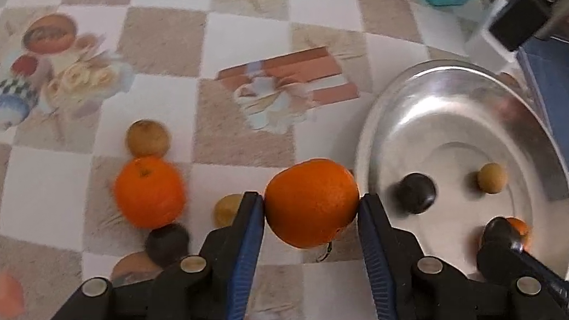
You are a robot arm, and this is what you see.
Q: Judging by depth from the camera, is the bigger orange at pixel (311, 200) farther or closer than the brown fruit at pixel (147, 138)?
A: closer
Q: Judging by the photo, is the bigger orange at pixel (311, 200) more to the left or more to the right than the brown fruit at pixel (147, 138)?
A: right
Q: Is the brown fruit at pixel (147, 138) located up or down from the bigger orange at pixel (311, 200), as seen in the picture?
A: up
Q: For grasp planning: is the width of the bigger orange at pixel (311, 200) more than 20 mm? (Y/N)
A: Y
